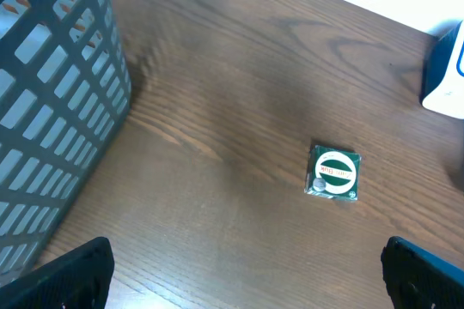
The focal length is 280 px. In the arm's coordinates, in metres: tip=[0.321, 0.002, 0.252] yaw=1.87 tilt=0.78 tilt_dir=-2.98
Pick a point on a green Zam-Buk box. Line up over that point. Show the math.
Green Zam-Buk box: pixel (333, 164)
Going straight down, the gripper lands at: (213, 247)
Gap right in the image ~ 0.151 m
Gap up in the image ~ 0.106 m
Image right, in the arm's axes = (cos(yaw), sin(yaw)) = (cos(1.87), sin(1.87)) = (-0.295, 0.956)
Image up, in the arm's axes = (-sin(yaw), cos(yaw)) = (-0.956, -0.295)
Move = gap right * image right + gap up * image up = 0.151 * (-0.295, 0.956) + 0.106 * (-0.956, -0.295) = (-0.146, 0.113) m
Goal = tip + move = (0.321, 0.002) + (-0.146, 0.113) = (0.175, 0.115) m
Length of the move = sqrt((-0.146)**2 + 0.113**2) = 0.185 m
Already lined up (within 0.02 m)? 0.185 >= 0.02, so no
